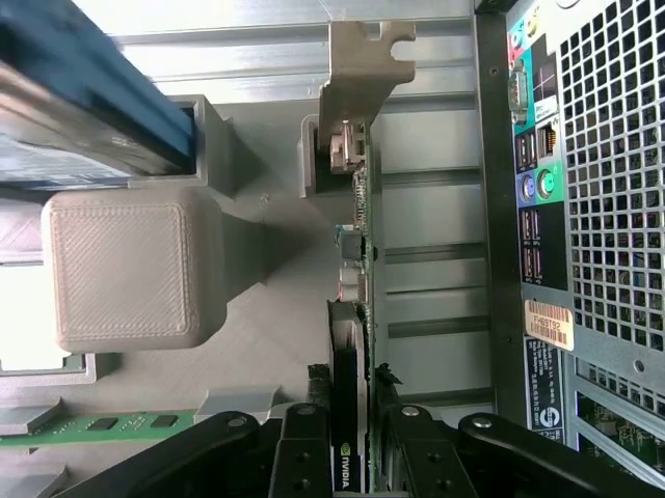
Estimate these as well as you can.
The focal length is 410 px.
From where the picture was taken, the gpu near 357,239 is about 14.2 centimeters away.
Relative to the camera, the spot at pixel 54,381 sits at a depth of 19.7 centimeters.
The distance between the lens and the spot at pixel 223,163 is 20.3 centimeters.
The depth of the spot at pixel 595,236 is 14.7 centimeters.
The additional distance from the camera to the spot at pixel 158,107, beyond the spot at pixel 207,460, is 5.2 centimeters.
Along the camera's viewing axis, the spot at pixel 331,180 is 19.6 centimeters out.
